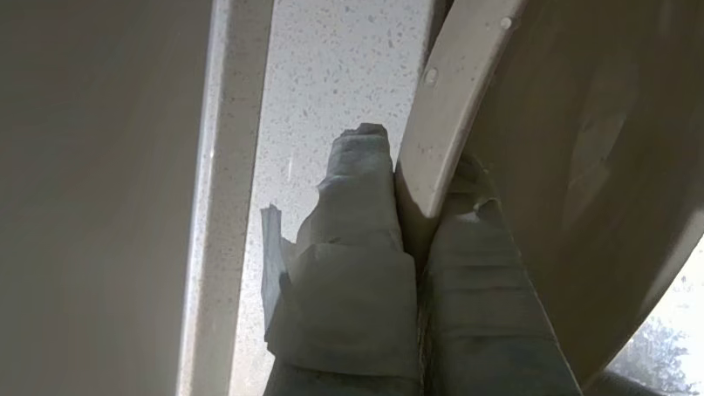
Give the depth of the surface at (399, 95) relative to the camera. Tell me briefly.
The camera sees the surface at (399, 95) at a depth of 31.9 cm.
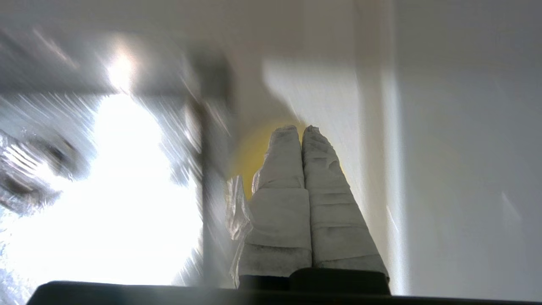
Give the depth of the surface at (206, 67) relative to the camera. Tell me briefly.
The camera sees the surface at (206, 67) at a depth of 29.2 cm.
